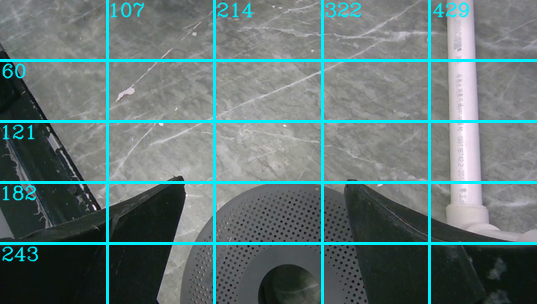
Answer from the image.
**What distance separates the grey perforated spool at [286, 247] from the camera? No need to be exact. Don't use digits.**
twenty-four centimetres

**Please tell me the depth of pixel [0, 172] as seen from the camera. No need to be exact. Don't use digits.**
forty-one centimetres

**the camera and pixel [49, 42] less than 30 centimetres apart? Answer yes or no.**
no

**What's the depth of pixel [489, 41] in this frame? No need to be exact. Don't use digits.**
thirty-one centimetres

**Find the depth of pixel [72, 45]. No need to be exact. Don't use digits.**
forty-five centimetres

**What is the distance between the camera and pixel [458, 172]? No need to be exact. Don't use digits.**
twenty-seven centimetres

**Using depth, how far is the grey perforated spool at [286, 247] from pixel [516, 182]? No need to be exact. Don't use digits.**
twenty-four centimetres

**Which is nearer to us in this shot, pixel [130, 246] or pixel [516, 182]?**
pixel [130, 246]

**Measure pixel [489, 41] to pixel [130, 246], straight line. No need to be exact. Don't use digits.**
forty centimetres

